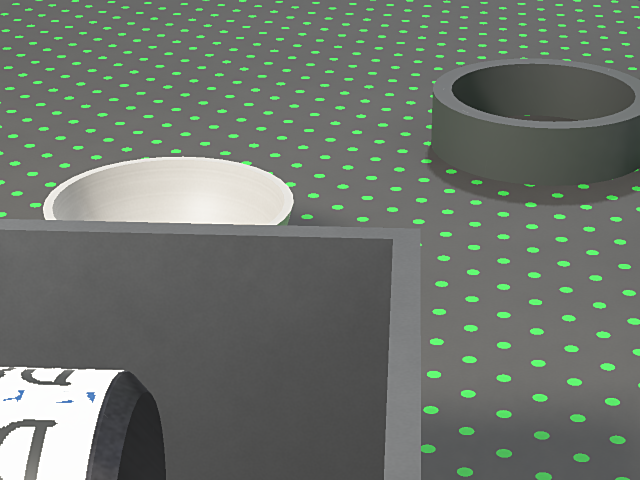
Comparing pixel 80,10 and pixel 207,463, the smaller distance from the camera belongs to pixel 207,463.
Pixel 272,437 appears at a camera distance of 14.9 inches.
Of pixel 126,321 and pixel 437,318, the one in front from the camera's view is pixel 126,321.
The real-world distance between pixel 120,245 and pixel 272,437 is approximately 2.5 inches.
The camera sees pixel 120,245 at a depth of 14.2 inches.
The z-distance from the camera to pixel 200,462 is 15.1 inches.
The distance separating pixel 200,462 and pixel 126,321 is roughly 1.7 inches.
